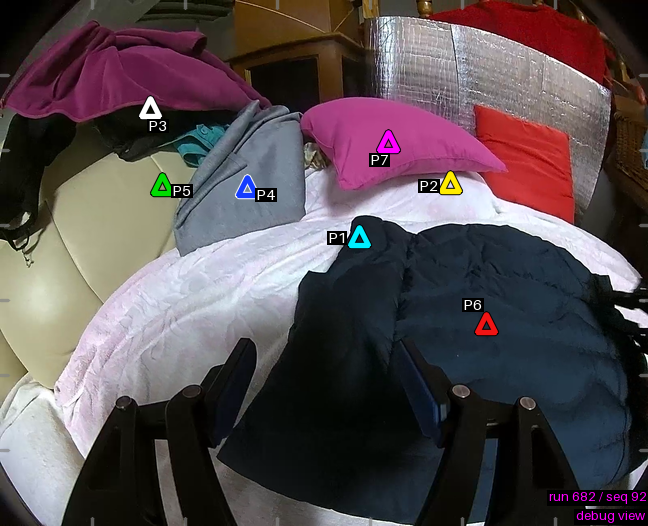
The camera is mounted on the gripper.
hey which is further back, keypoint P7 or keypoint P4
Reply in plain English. The farther one is keypoint P4.
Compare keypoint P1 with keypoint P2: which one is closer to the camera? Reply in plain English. Looks like keypoint P1.
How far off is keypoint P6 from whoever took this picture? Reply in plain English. That's 15.4 centimetres.
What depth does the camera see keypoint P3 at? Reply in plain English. Its depth is about 29.1 centimetres.
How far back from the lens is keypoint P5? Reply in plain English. 39.4 centimetres.
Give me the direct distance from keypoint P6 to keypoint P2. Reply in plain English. Best guess: 38.8 centimetres.
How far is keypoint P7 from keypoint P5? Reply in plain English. Roughly 43.1 centimetres in a straight line.
